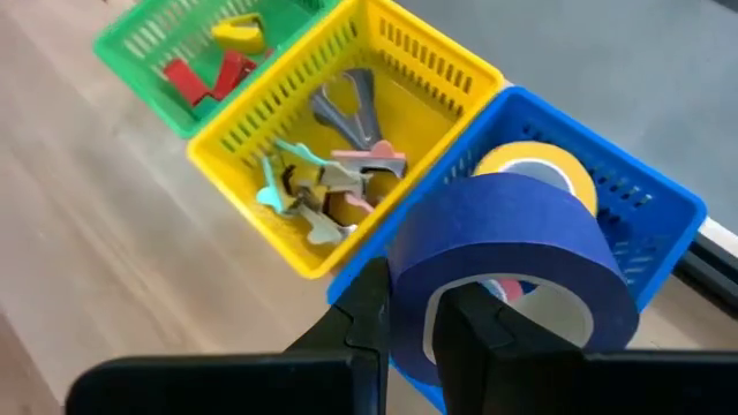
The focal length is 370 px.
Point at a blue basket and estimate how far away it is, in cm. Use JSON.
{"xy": [652, 213], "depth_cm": 18.4}
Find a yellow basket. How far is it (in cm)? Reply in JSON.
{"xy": [436, 84], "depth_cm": 24.4}
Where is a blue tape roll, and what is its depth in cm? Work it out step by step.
Location: (498, 226)
Edge pixels: (392, 293), (609, 250)
Apparent size = sqrt((609 - 392)^2 + (293 - 250)^2) = 221 px
Real size: about 4.5 cm
Distance from the camera = focal length * real size / apparent size = 370 * 4.5 / 221 = 7.5 cm
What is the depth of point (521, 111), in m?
0.199
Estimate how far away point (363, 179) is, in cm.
21.6
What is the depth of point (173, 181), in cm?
27.3
